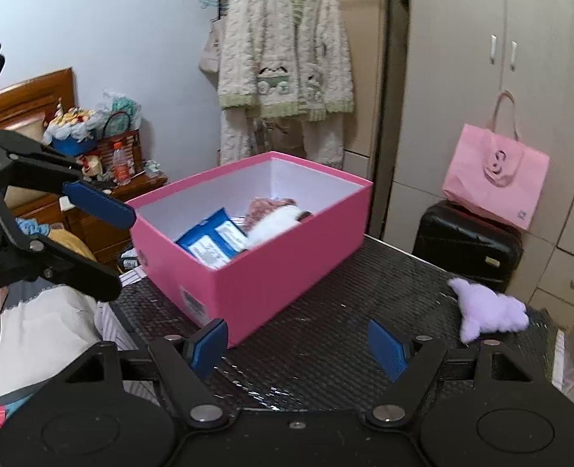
Query: What is the distance between the camera and pixel (120, 399)?
Options: 5.4 centimetres | 1.2 centimetres | 0.6 centimetres | 2.5 centimetres
Result: 5.4 centimetres
Query: What is the distance between the camera and pixel (138, 109)?
Options: 68.8 centimetres | 221.4 centimetres | 123.4 centimetres
Result: 123.4 centimetres
Query: What's the camera depth reading for pixel (114, 253)?
Options: 115.2 centimetres | 57.3 centimetres | 81.3 centimetres
Result: 115.2 centimetres
Query: Give me the depth of pixel (87, 397).
Options: 15.3 centimetres | 8.9 centimetres | 5.2 centimetres
Result: 5.2 centimetres
Query: Between pixel (408, 82) and pixel (456, 417), which is further from where the shot was taken?
Options: pixel (456, 417) | pixel (408, 82)
Result: pixel (408, 82)
